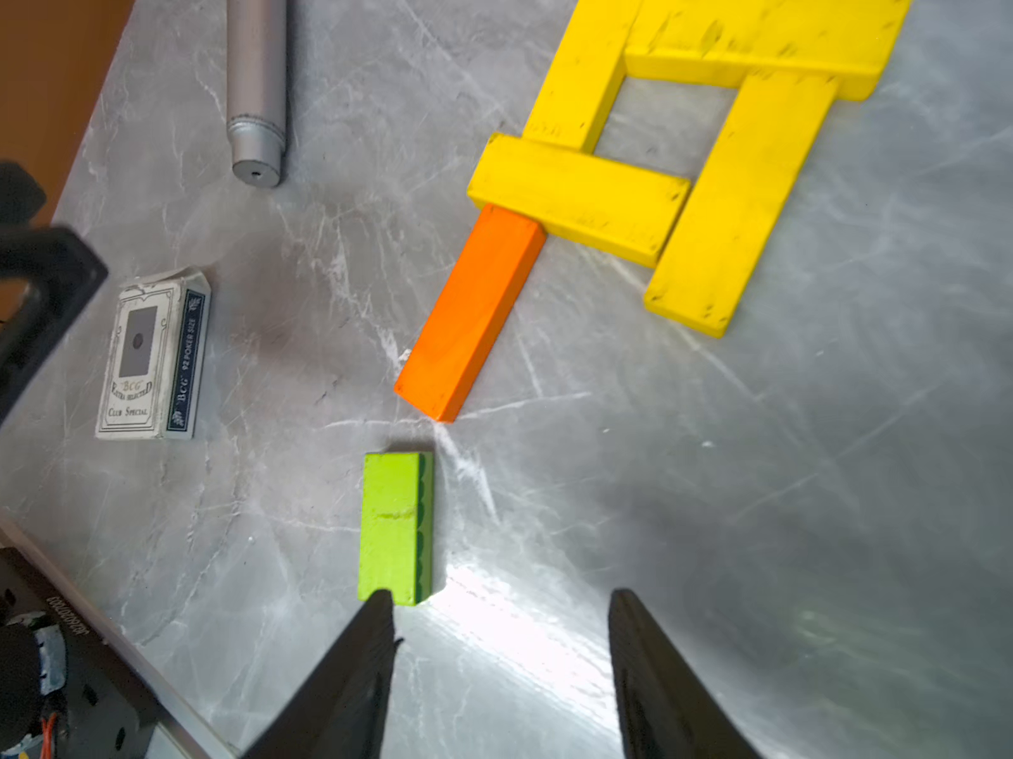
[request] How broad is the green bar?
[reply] roughly 3.2 centimeters
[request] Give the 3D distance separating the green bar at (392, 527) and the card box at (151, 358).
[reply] roughly 19.3 centimeters
